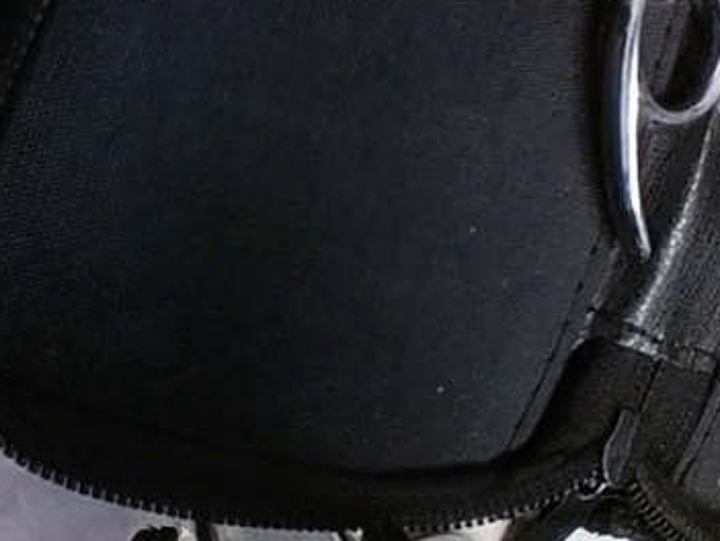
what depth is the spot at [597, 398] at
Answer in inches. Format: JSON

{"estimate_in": 4.1}

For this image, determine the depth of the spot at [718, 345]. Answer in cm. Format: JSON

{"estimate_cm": 11.0}

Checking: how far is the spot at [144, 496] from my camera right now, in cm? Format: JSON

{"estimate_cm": 8.2}

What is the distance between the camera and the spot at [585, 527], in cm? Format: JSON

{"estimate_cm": 11.6}

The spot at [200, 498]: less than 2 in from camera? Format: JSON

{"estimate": false}

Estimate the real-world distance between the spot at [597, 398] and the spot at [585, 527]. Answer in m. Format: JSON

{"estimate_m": 0.027}

